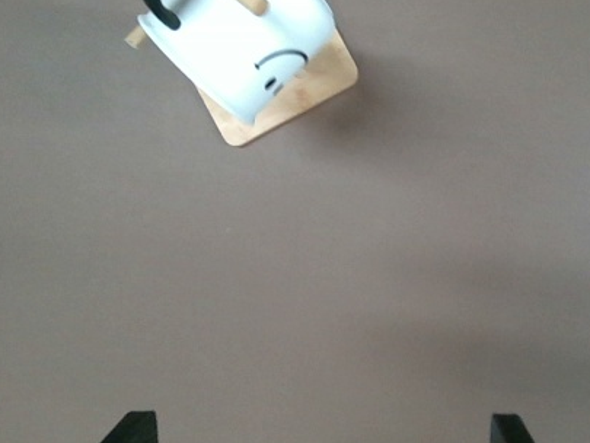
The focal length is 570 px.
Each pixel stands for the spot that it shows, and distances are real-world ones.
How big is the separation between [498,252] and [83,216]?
464mm

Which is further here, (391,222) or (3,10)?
(3,10)

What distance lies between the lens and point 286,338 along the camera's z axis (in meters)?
0.636

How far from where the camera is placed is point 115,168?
65.4 centimetres

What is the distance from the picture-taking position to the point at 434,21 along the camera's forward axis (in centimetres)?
59.1

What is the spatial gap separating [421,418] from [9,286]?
49.3 centimetres

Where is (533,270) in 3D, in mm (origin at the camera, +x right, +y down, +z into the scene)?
(261, 53, 590)

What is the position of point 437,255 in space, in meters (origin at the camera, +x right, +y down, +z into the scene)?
(0.157, 0.037, 0.605)

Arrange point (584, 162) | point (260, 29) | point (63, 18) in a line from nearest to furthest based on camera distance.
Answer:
1. point (260, 29)
2. point (584, 162)
3. point (63, 18)

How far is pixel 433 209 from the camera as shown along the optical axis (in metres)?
0.603

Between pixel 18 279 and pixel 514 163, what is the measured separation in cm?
57.2

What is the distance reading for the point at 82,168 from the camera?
659 mm

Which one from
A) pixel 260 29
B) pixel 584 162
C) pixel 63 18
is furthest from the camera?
pixel 63 18

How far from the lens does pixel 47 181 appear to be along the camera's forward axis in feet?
2.186

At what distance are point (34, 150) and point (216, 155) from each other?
20.7cm

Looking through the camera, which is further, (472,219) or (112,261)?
(112,261)

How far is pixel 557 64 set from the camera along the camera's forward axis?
57.4 cm

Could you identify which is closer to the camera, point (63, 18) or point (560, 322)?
point (560, 322)

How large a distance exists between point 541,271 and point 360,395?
243 millimetres

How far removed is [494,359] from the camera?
60.2 cm

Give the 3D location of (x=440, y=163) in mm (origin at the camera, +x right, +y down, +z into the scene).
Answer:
(158, -62, 599)

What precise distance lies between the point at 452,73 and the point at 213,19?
1.151 feet

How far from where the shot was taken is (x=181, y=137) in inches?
25.22
